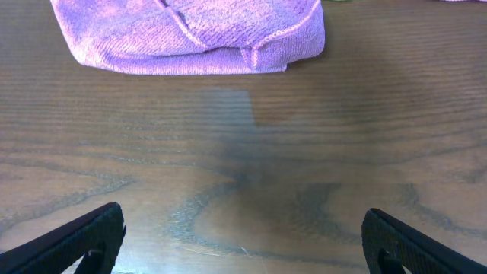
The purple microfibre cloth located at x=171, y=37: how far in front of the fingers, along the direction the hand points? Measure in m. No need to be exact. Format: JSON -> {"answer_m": 0.13}
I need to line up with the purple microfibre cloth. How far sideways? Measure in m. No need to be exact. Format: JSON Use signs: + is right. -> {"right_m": -0.05}
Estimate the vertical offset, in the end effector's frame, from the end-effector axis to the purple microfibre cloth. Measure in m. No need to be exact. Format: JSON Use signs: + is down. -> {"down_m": -0.06}
